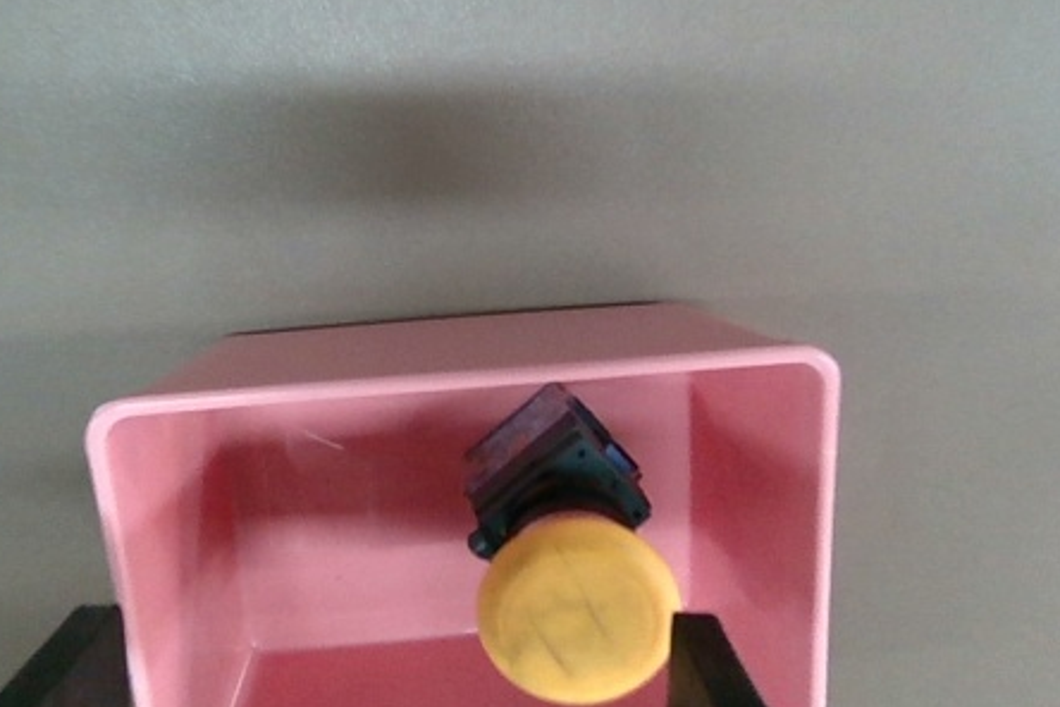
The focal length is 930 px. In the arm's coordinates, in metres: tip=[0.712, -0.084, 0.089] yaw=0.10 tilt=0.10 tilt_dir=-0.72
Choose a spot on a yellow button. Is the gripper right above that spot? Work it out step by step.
Yellow button: pixel (574, 612)
Going straight down, the gripper lands at: (401, 456)
Gap right in the image ≈ 0.031 m
Gap up in the image ≈ -0.001 m
Image right, in the arm's axes = (cos(yaw), sin(yaw)) = (cos(0.10), sin(0.10)) = (0.995, 0.100)
Image up, in the arm's axes = (-sin(yaw), cos(yaw)) = (-0.100, 0.995)
Move = gap right × image right + gap up × image up = 0.031 × (0.995, 0.100) + (-0.001) × (-0.100, 0.995) = (0.031, 0.002) m
New position = tip + move = (0.712, -0.084) + (0.031, 0.002) = (0.743, -0.082) m
Distance to move = √(0.031² + 0.002²) = 0.031 m
Lined up (within 0.02 m)? 0.031 ≥ 0.02, so no
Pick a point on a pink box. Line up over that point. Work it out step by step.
Pink box: pixel (304, 677)
Going straight down, the gripper lands at: (401, 456)
Gap right in the image ≈ -0.029 m
Gap up in the image ≈ -0.060 m
Image right, in the arm's axes = (cos(yaw), sin(yaw)) = (cos(0.10), sin(0.10)) = (0.995, 0.100)
Image up, in the arm's axes = (-sin(yaw), cos(yaw)) = (-0.100, 0.995)
Move = gap right × image right + gap up × image up = -0.029 × (0.995, 0.100) + (-0.060) × (-0.100, 0.995) = (-0.023, -0.063) m
New position = tip + move = (0.712, -0.084) + (-0.023, -0.063) = (0.689, -0.147) m
Distance to move = √((-0.023)² + (-0.063)²) = 0.067 m
Lined up before the move (within 0.02 m)? 0.067 ≥ 0.02, so no
